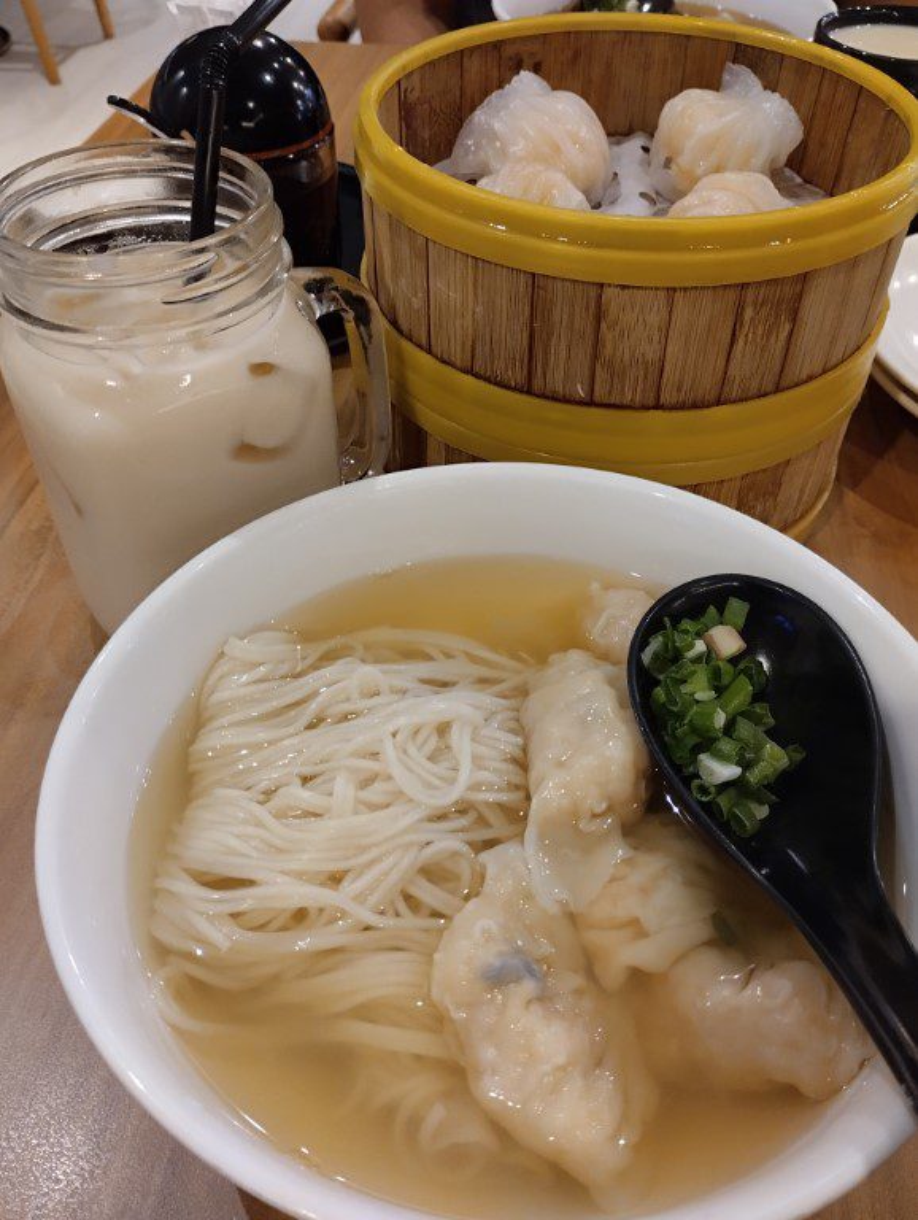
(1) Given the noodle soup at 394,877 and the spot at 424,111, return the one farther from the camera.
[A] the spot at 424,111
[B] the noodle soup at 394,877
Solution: [A]
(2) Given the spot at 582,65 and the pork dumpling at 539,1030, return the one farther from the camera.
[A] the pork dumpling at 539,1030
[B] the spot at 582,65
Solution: [B]
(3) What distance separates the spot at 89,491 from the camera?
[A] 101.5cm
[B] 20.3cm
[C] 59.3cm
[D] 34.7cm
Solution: [D]
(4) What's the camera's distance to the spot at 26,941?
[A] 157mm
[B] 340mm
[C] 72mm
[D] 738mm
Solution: [B]
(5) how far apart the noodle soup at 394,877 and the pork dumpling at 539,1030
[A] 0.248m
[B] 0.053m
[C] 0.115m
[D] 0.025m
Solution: [B]
